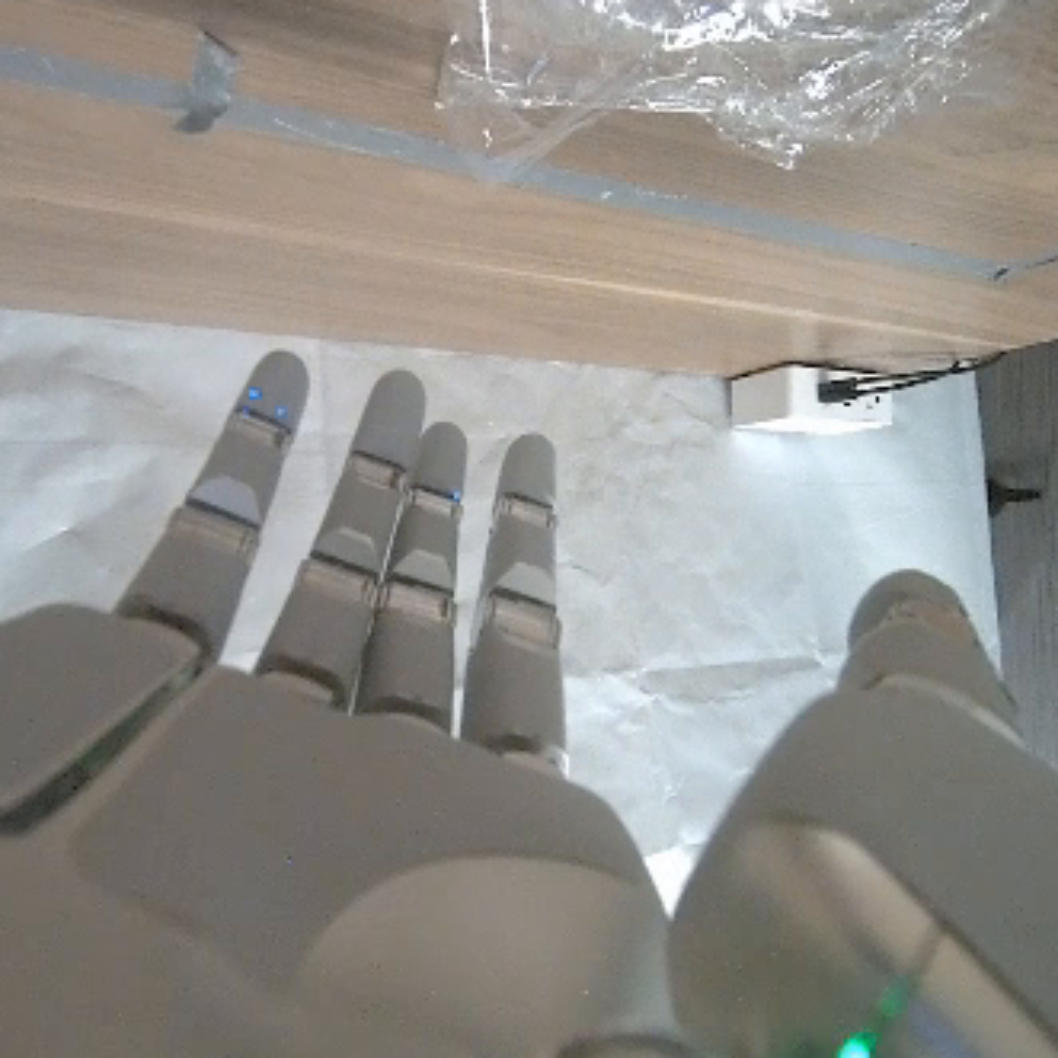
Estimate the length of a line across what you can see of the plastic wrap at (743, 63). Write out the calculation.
Actual size ≈ 16.8 cm
Opposite edges: (445, 63), (976, 63)
Apparent size = 976 − 445 = 531 px
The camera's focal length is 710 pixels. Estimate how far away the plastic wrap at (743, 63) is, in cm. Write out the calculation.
Distance = focal length × actual size ÷ apparent size = 710 × 16.8 ÷ 531 = 22.5 cm
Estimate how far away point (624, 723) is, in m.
0.55
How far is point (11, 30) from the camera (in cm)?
20.6
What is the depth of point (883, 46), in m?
0.21
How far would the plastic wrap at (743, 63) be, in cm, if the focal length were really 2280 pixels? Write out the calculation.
Distance = focal length × actual size ÷ apparent size = 2280 × 16.8 ÷ 531 = 72.1 cm
